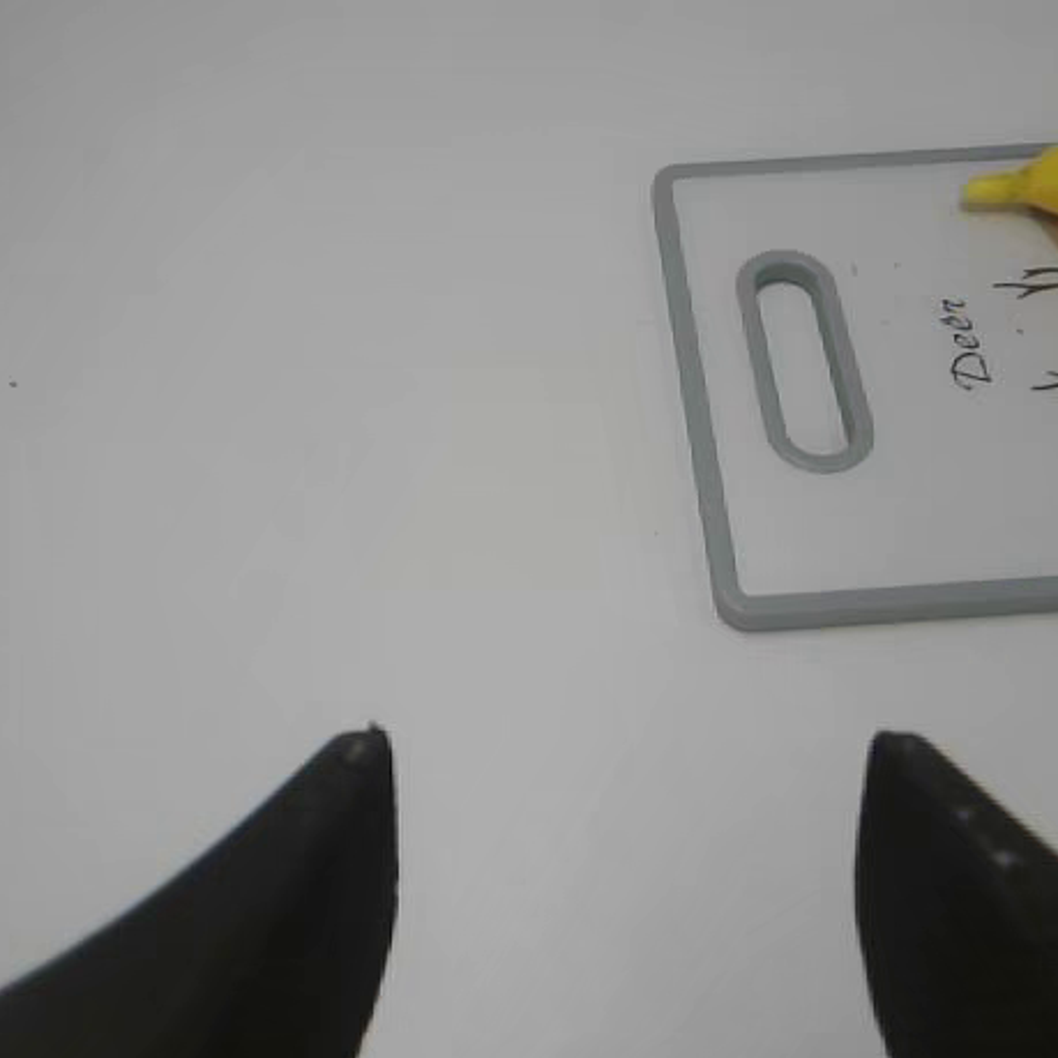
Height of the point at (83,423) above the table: 0.000 m
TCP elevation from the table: 0.222 m
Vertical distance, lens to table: 0.341 m
